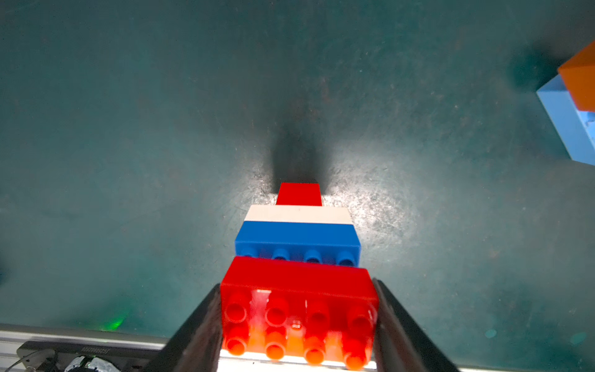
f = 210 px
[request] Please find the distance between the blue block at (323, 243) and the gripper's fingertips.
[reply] approx. 2.7 centimetres
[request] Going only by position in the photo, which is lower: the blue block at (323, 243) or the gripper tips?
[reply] the gripper tips
